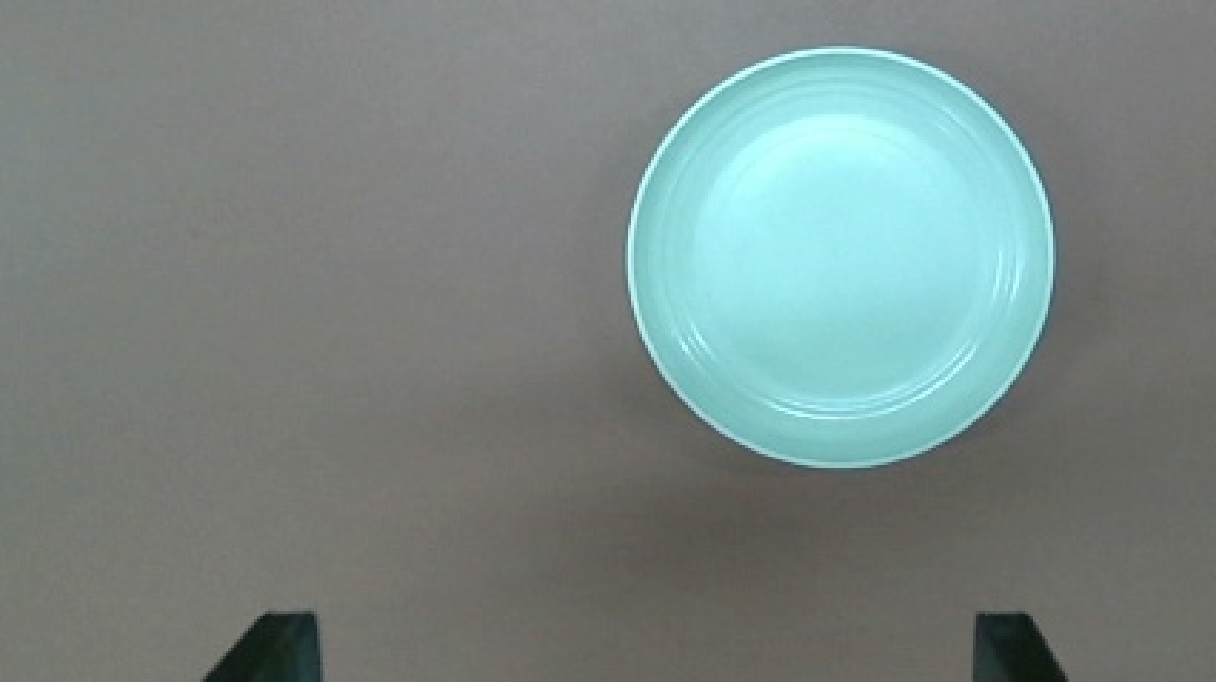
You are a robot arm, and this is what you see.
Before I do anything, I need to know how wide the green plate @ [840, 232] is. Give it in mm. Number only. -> 195
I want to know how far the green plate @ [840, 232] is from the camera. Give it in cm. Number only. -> 53
